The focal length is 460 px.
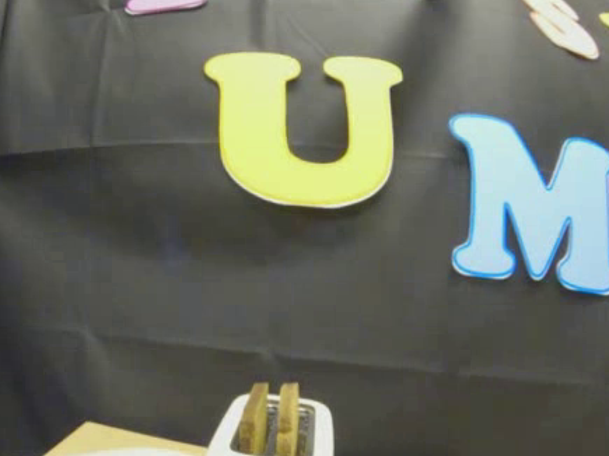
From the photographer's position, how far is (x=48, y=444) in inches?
28.61

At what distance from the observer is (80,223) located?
0.770 meters

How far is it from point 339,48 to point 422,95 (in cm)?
17.0

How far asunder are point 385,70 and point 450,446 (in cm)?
72.3

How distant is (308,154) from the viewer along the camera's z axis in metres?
0.759

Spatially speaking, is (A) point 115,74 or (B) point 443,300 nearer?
(B) point 443,300

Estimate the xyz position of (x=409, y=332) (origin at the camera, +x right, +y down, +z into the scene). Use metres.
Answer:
(0.180, 0.177, 0.708)

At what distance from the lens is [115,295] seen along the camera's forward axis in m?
0.749

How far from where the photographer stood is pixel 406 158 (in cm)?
74.0

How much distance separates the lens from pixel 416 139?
0.742 meters

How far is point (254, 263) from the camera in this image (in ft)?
2.425

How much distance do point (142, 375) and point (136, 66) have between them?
69.2cm

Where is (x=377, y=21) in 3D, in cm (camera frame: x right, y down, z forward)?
(18.3, -44.4, 77.4)

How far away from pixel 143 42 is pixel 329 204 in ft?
1.715

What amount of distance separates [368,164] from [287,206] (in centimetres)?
16.0

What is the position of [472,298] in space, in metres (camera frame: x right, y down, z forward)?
(0.286, 0.109, 0.701)

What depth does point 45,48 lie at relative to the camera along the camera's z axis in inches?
33.20

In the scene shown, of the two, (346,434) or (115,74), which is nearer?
(346,434)

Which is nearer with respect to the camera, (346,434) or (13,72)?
(346,434)

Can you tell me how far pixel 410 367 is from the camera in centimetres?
70.2

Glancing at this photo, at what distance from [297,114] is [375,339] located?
17.30 inches
